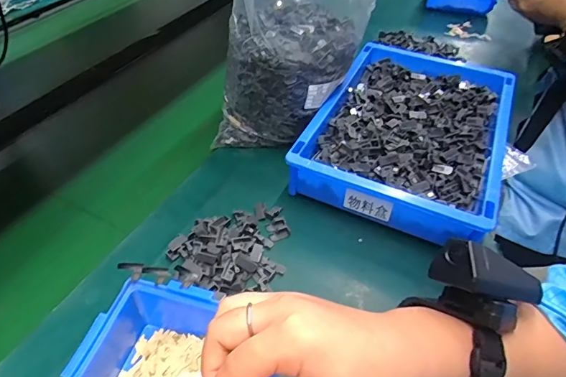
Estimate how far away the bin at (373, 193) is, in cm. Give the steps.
Edges: (287, 153), (500, 199)
Actual size ≈ 28.0 cm
Size in the image = √((500 − 287)² + (199 − 153)²) = 218 px
Focal length ≈ 410 px
Depth = focal length × actual size / size in the image = 410 × 28.0 / 218 = 52.7 cm
